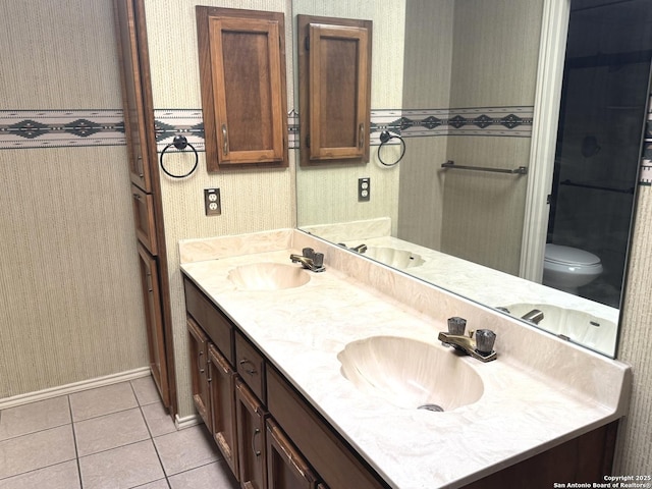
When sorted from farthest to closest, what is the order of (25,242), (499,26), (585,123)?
(25,242)
(499,26)
(585,123)

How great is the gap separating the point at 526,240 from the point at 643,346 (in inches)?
16.0

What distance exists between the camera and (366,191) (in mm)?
2166

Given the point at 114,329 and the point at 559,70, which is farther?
the point at 114,329

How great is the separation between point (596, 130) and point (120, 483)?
2.16 meters

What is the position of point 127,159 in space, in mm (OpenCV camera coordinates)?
(-1053, -452, 2682)

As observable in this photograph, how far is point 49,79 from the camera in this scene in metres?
2.46

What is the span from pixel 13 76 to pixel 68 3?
1.44 feet

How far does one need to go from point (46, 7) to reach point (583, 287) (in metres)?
2.58

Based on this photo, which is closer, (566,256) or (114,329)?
(566,256)

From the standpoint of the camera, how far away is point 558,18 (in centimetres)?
121

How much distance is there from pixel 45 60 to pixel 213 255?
4.11 ft

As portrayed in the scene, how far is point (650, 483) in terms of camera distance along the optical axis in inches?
41.2

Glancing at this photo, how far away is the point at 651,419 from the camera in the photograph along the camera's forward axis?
1047mm

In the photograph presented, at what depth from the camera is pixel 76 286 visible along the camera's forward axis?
108 inches

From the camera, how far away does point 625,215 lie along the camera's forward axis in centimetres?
108

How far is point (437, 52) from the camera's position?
63.0 inches

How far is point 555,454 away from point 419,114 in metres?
1.13

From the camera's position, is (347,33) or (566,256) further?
(347,33)

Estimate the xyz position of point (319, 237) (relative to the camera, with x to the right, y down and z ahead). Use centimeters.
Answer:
(-3, -3, 237)

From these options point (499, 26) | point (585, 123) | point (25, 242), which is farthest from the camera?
point (25, 242)

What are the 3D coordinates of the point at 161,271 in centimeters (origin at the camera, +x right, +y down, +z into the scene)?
(-76, 12, 232)

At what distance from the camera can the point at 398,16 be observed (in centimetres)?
185
